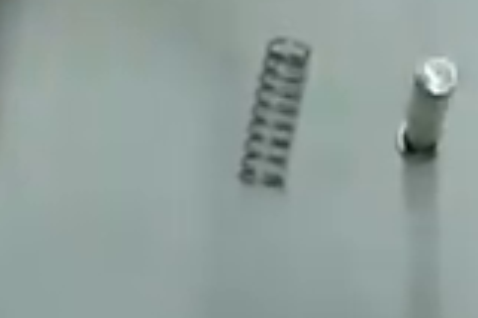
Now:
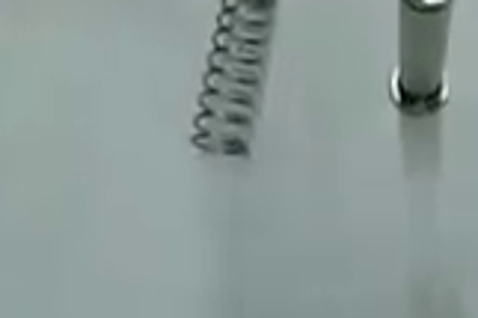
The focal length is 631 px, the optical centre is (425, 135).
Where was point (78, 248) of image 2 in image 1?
[134, 258]
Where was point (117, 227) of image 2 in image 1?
[168, 243]
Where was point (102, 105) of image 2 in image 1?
[155, 139]
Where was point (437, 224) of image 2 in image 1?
[432, 252]
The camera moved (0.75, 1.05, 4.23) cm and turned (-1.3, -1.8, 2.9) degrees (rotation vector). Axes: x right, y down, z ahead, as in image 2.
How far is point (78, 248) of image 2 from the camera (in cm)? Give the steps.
Same point in image 1: (134, 258)
Lens distortion: too large to triangulate
Depth ≈ 15.7 cm
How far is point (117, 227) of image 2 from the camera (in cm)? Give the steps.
Same point in image 1: (168, 243)
Lens distortion: too large to triangulate
Depth ≈ 16.0 cm
